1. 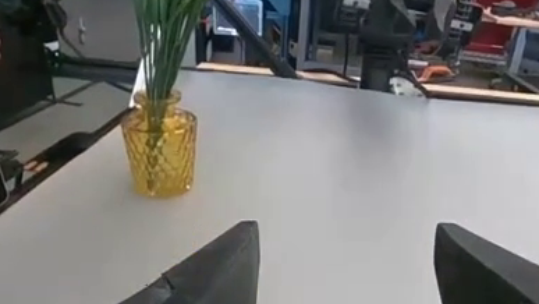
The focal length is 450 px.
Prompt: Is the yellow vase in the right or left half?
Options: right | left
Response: left

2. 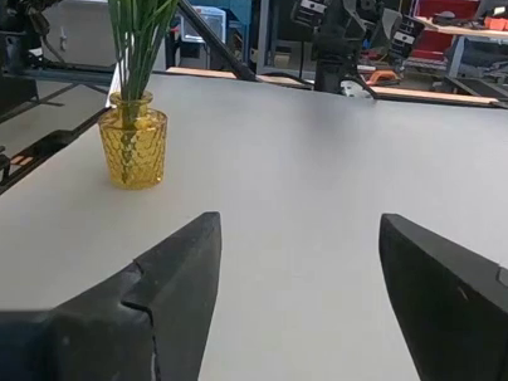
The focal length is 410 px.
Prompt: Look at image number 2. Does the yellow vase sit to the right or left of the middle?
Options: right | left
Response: left

